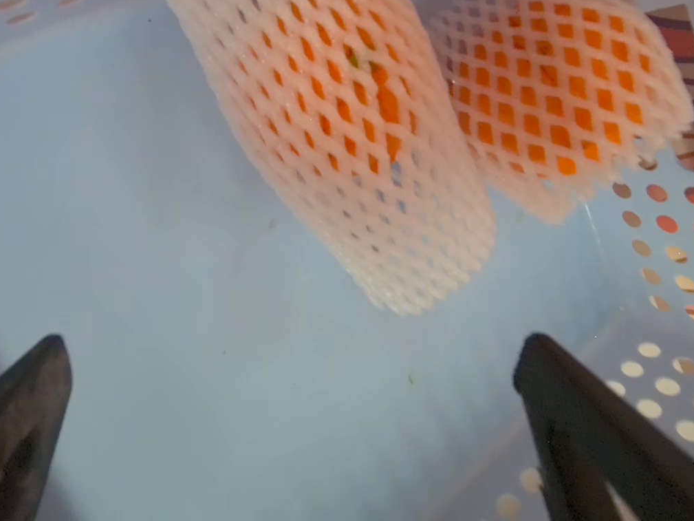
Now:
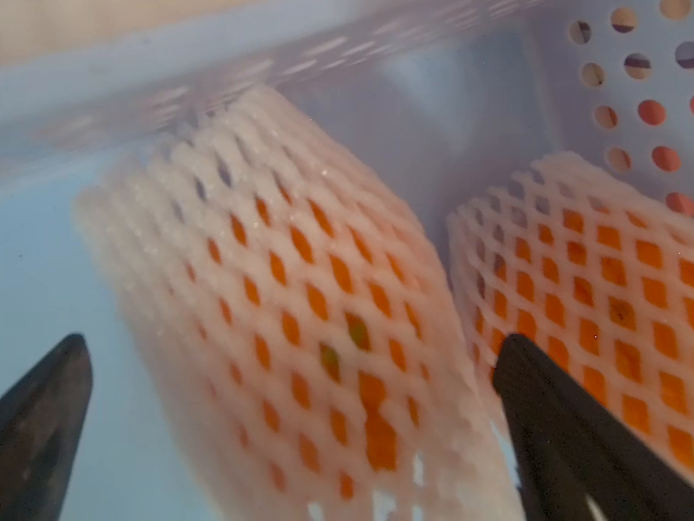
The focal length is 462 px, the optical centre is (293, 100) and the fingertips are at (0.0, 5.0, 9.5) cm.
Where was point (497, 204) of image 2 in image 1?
[458, 9]
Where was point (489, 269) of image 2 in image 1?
[454, 51]
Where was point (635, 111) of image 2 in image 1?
out of view
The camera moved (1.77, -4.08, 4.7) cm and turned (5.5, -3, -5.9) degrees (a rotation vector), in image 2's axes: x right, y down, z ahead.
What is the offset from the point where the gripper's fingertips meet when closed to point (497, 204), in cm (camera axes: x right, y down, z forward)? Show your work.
Same point in image 1: (458, 9)
Lens distortion: small, but non-square pixels can throw off triangulation
Depth by eye ≈ 15.2 cm
Right of the camera ≈ 6.7 cm
Down from the camera ≈ 3.2 cm
From the fingertips = (right, down, depth) - fingertips = (6.7, 3.2, 15.2) - (0.0, 5.0, 9.5) = (6.7, -1.8, 5.7) cm
Between the fingers? no
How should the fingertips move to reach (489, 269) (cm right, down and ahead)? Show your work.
Same point in image 1: (454, 51)
Lens distortion: small, but non-square pixels can throw off triangulation
Depth by eye ≈ 13.8 cm
Right of the camera ≈ 5.8 cm
Down from the camera ≈ 4.7 cm
From the fingertips = (right, down, depth) - fingertips = (5.8, 4.7, 13.8) - (0.0, 5.0, 9.5) = (5.8, -0.3, 4.3) cm
Between the fingers? no
